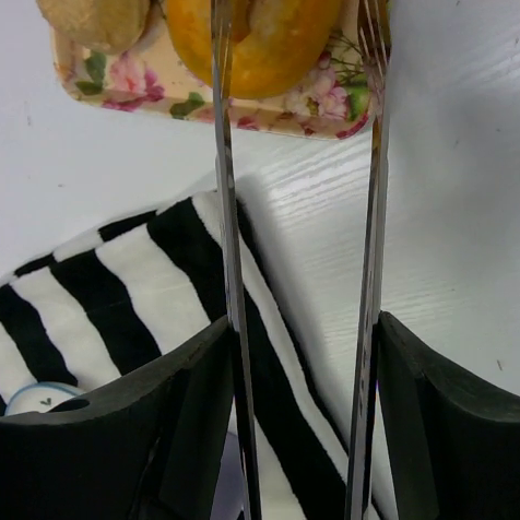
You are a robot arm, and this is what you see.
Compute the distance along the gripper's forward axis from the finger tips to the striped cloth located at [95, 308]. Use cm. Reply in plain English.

Still 11 cm.

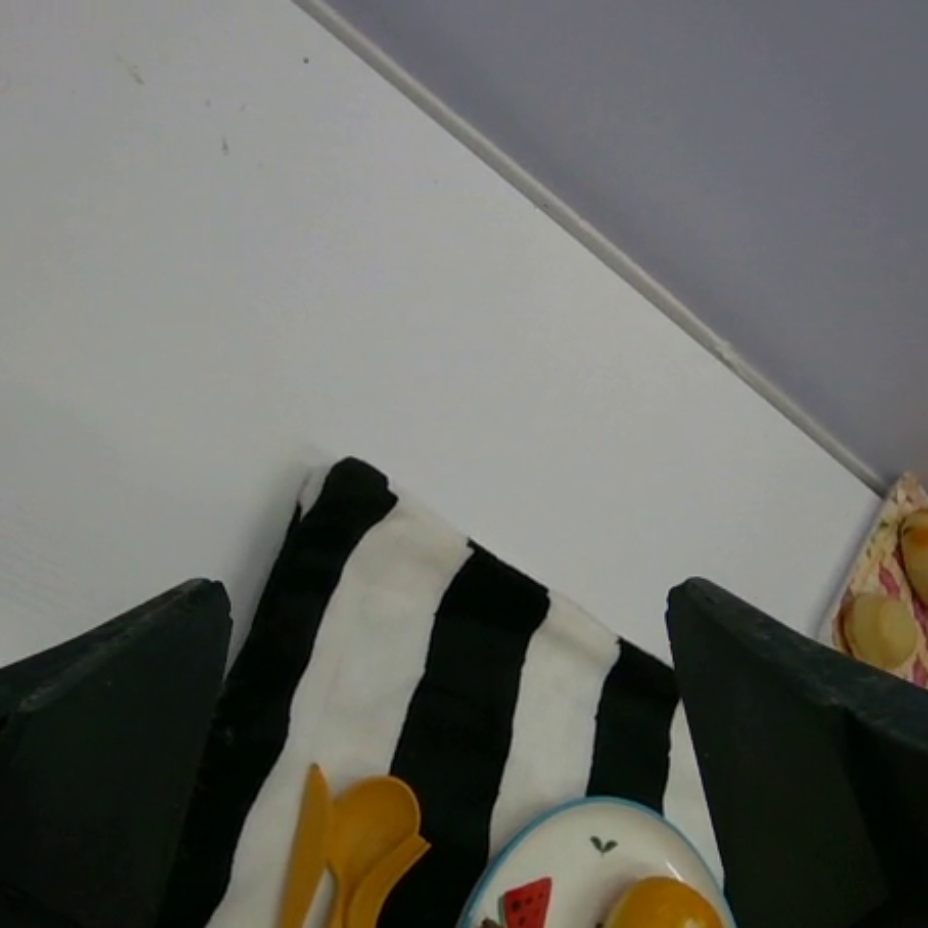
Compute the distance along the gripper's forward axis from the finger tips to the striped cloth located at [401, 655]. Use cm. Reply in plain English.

Still 10 cm.

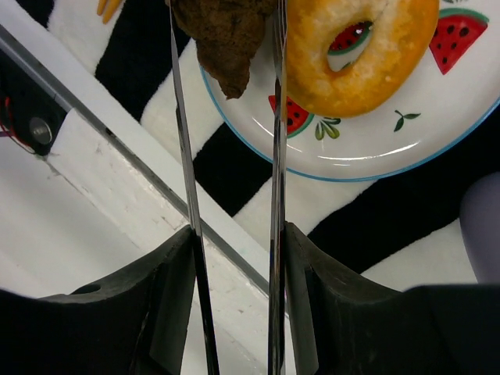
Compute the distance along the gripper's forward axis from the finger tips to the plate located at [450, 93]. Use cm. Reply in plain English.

Still 9 cm.

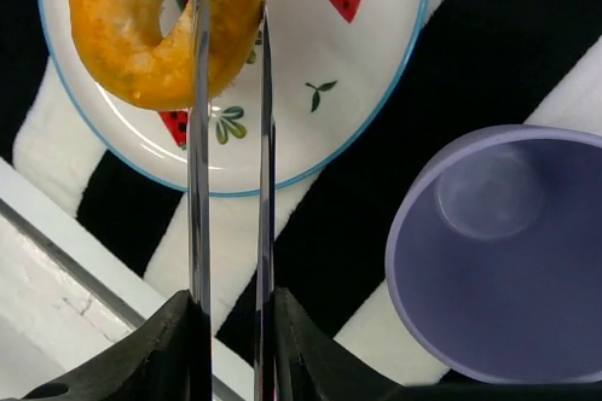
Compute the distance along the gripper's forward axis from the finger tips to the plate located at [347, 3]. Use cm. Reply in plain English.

Still 14 cm.

